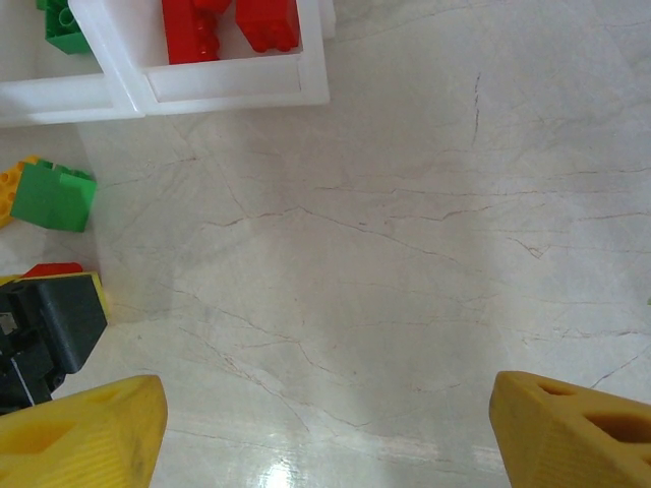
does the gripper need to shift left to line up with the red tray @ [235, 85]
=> Yes.
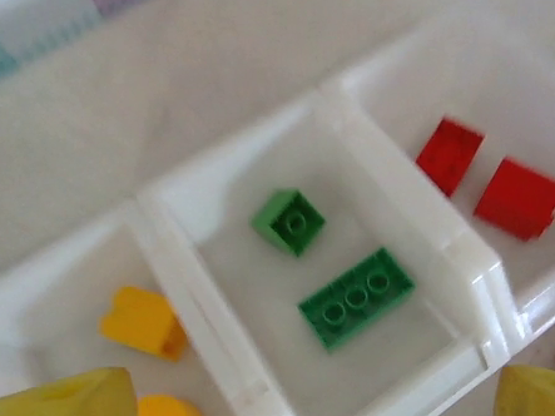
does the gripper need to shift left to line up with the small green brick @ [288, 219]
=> Yes.
